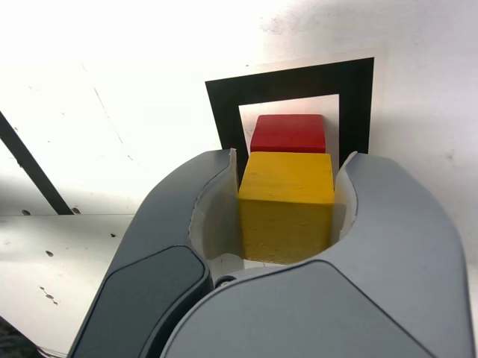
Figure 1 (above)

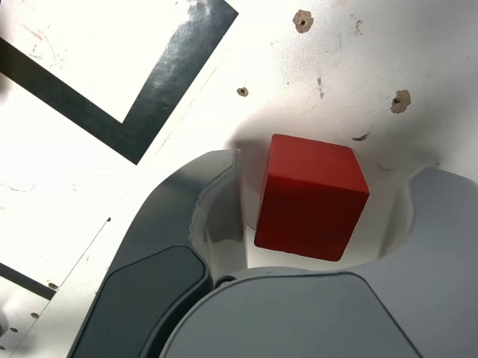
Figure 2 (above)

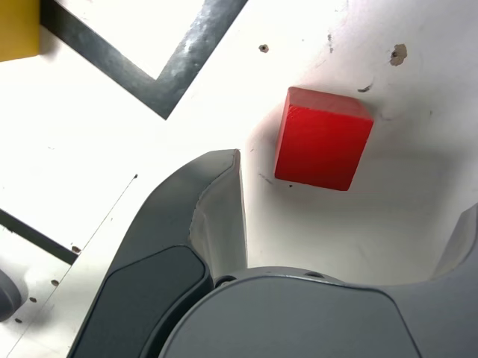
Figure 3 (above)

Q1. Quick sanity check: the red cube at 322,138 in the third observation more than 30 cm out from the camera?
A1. No

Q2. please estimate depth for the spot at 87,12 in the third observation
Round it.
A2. 16 cm

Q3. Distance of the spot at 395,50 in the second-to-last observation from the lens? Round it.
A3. 12 cm

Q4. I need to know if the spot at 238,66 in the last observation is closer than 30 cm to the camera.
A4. Yes

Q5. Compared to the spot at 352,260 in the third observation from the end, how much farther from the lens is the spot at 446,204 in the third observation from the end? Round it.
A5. 14 cm

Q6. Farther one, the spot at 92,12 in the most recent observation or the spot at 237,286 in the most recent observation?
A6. The spot at 92,12 in the most recent observation

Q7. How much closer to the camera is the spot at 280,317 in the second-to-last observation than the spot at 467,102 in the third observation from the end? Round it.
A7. 11 cm

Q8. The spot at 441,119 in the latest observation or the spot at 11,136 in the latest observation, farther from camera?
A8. The spot at 11,136 in the latest observation

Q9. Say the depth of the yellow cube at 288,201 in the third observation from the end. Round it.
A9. 11 cm

